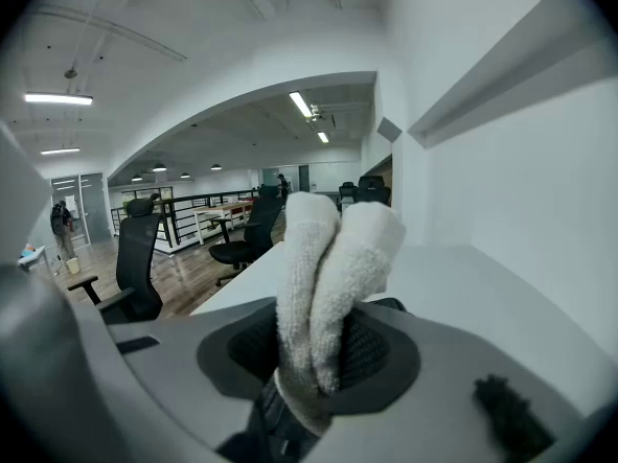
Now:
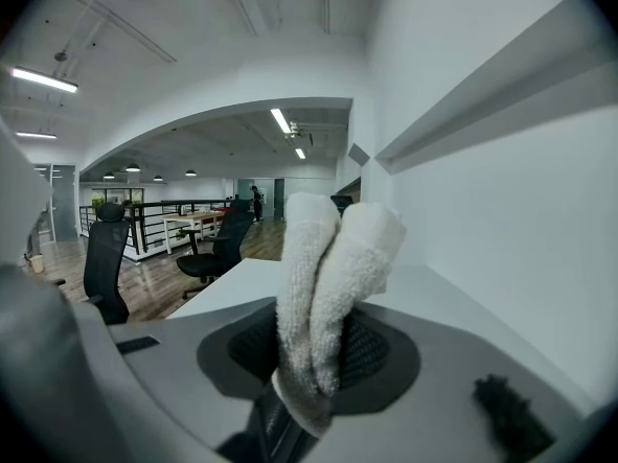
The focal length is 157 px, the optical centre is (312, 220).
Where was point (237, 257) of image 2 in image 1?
[269, 243]
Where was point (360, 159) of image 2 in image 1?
[391, 134]
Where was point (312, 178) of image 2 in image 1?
[337, 162]
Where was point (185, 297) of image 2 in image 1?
[219, 284]
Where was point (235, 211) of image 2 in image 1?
[263, 199]
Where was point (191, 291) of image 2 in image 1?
[224, 278]
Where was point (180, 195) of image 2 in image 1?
[208, 190]
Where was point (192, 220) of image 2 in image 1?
[222, 210]
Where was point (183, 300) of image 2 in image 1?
[217, 287]
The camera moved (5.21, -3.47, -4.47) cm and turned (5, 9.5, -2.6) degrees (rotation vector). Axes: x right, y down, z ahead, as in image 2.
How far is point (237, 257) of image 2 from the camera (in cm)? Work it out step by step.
Same point in image 1: (269, 243)
Lens distortion: small
Corrected for the turn = (269, 243) rotated by (-5, -9.5, 2.6) degrees = (237, 256)
Disparity in y = 256 - 257 = -1 px, too small to triangulate
Depth by eye ~ 151.3 cm
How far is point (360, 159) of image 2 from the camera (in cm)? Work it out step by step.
Same point in image 1: (391, 134)
Lens distortion: too large to triangulate
Depth by eye ~ 154.4 cm
